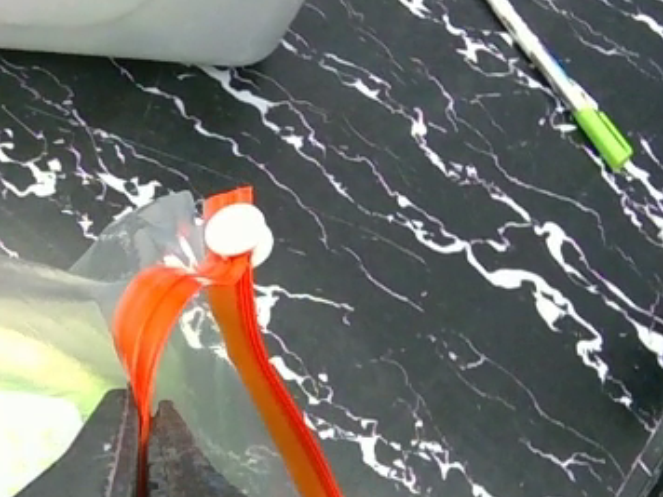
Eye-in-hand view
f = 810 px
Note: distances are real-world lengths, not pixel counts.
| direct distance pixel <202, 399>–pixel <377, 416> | 87 mm. |
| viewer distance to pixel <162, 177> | 422 mm. |
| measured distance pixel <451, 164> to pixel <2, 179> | 257 mm. |
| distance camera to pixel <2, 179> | 387 mm. |
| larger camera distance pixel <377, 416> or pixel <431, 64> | Pixel <431, 64>. |
